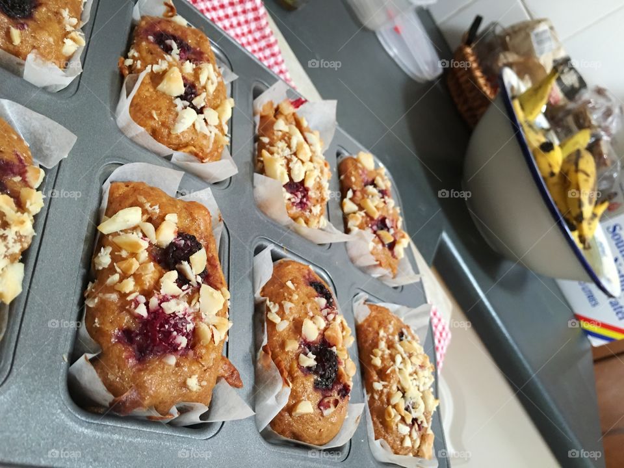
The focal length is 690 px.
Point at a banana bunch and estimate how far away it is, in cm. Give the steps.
Location: (562, 166)
Opposite edges: (530, 89), (588, 246)
Size in pixels = sqrt((588 - 530)^2 + (246 - 89)^2) = 167 px
Physical size ≈ 19.9 cm
Distance from the camera = focal length * physical size / size in pixels = 690 * 19.9 / 167 = 82.2 cm
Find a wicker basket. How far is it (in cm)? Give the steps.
Location: (470, 80)
Opposite edges: (474, 126), (475, 19)
Size in pixels = sqrt((475 - 474)^2 + (126 - 19)^2) = 107 px
Physical size ≈ 14.7 cm
Distance from the camera = focal length * physical size / size in pixels = 690 * 14.7 / 107 = 94.8 cm
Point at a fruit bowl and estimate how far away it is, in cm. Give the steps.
Location: (526, 203)
Opposite edges: (477, 125), (613, 296)
Size in pixels = sqrt((613 - 477)^2 + (296 - 125)^2) = 218 px
Physical size ≈ 25.7 cm
Distance from the camera = focal length * physical size / size in pixels = 690 * 25.7 / 218 = 81.3 cm
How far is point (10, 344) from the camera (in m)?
0.43
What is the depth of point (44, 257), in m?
0.45
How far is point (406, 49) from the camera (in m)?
0.95
